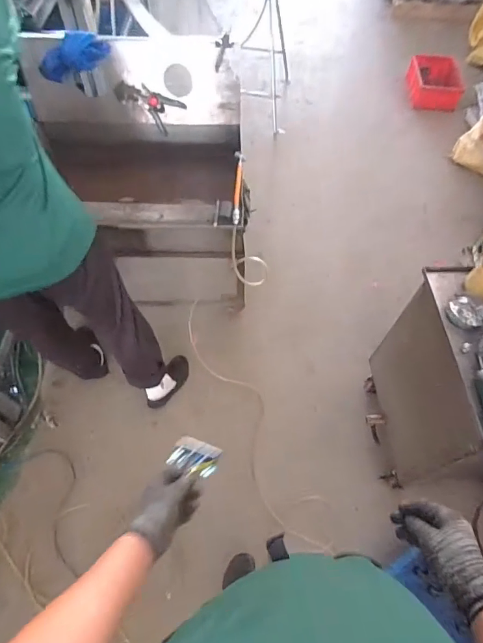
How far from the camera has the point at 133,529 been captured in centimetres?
56.5

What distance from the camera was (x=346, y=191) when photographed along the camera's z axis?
2.498 m

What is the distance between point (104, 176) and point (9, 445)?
106.3cm

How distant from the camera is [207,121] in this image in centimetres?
145.6

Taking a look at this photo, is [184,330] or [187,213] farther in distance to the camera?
[184,330]

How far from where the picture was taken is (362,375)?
5.773 feet

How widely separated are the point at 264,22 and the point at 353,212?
3.724 feet

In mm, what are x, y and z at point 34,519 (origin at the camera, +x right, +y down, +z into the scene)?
(-716, 693, 1438)

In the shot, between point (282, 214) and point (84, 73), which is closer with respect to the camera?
point (84, 73)

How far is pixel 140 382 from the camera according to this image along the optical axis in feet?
4.752

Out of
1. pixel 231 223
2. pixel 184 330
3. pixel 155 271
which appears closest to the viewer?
pixel 231 223

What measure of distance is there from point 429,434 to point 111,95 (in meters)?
1.580

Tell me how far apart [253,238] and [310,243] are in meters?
0.304

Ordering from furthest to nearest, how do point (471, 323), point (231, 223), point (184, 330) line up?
point (184, 330) > point (231, 223) > point (471, 323)

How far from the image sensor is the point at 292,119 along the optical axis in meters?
2.592

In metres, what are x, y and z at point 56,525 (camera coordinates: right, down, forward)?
(-0.639, 0.708, 1.428)

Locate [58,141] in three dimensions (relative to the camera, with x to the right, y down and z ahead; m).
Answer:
(-0.629, -0.621, 1.480)

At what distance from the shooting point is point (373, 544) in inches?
54.53

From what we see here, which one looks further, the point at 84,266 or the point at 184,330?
the point at 184,330

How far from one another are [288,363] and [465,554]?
4.280ft

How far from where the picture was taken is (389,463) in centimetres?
151.1

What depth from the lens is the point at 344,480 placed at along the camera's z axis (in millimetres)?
1517

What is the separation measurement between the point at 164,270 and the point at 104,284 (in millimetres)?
867
